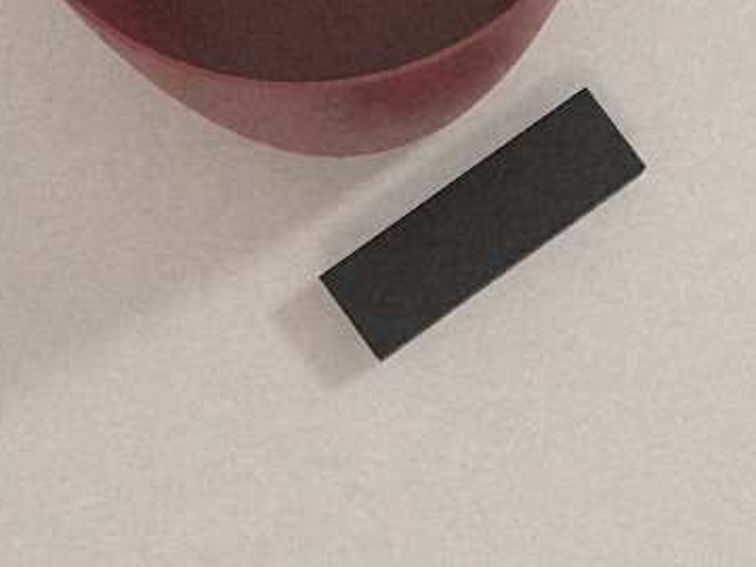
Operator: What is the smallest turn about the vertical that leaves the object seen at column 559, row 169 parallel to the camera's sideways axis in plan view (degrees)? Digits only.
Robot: 36
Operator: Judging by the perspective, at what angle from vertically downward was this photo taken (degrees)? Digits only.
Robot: 7
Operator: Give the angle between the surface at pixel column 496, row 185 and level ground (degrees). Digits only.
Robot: 0
